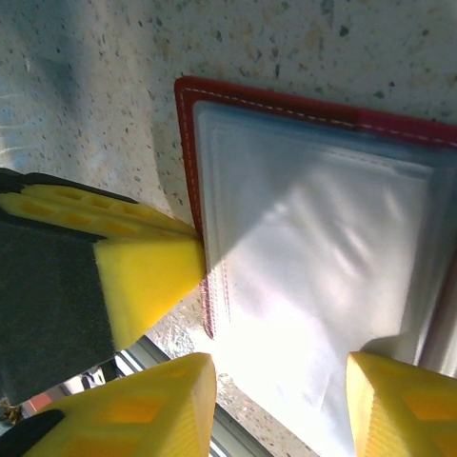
**Work out whether, in its camera frame, the gripper shifts up or down to point straight at the card holder located at x=274, y=100.**
up

**With 0.4 inches more along my pointing direction, would I still be short of the card holder located at x=274, y=100?**
yes

